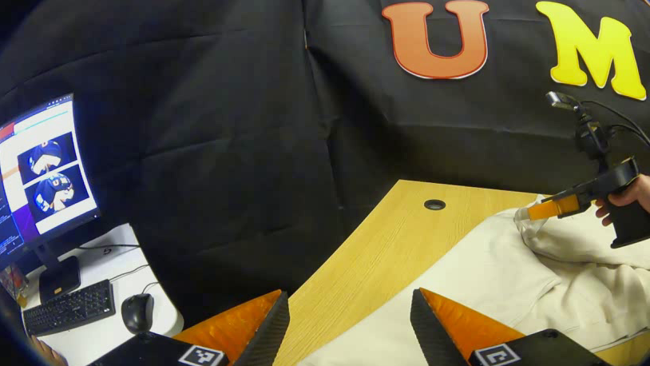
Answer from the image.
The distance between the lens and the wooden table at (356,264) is 0.397 m.
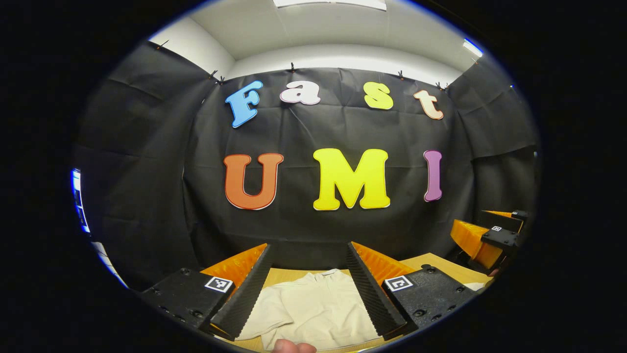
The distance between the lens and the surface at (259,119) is 0.718 m.
